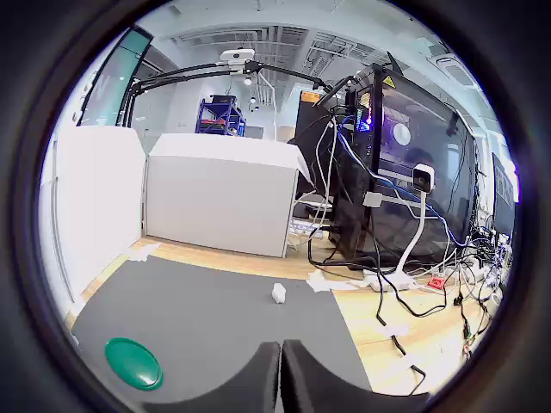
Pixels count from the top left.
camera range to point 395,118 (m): 0.429
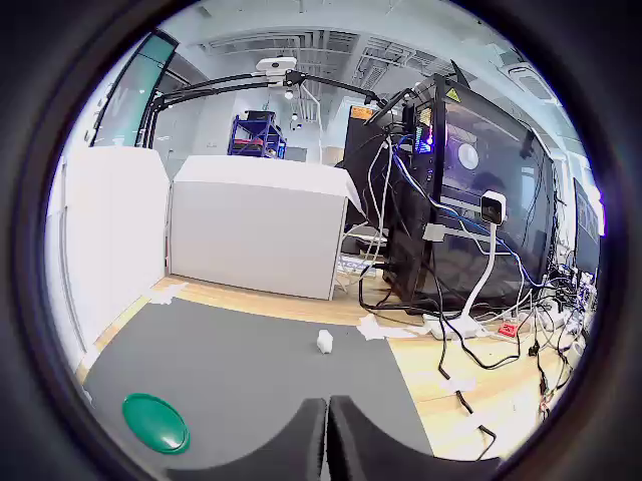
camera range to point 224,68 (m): 3.268
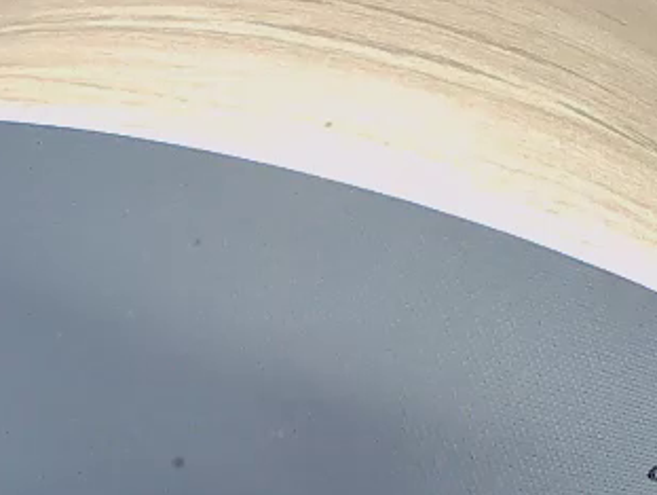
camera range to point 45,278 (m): 0.085
